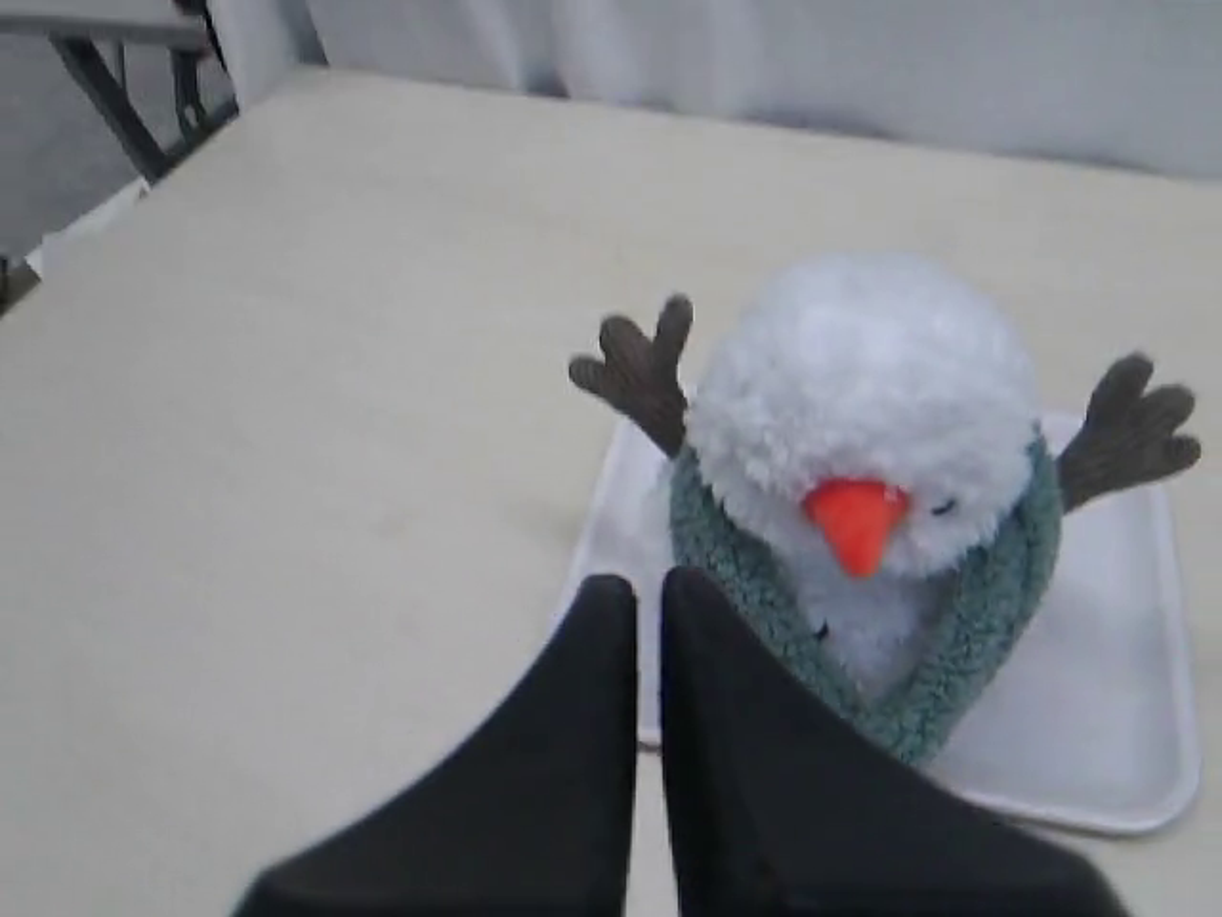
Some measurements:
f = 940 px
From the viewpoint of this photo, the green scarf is thirty centimetres away.
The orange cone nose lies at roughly twenty-seven centimetres from the camera.
